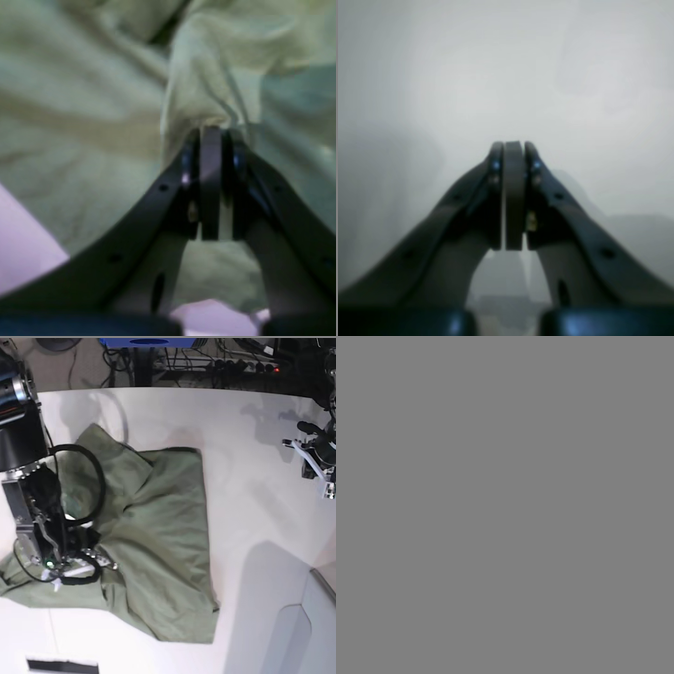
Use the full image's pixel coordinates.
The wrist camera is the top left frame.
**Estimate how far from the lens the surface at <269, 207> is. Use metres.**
Approximately 0.071 m.

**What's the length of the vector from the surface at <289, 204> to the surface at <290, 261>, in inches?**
Approximately 0.7 in.

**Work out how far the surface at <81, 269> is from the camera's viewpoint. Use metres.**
Approximately 0.059 m.

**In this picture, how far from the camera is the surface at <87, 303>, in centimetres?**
Approximately 5.0 cm.

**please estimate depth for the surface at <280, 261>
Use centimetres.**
Approximately 6.5 cm.

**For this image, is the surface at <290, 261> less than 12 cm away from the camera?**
Yes.

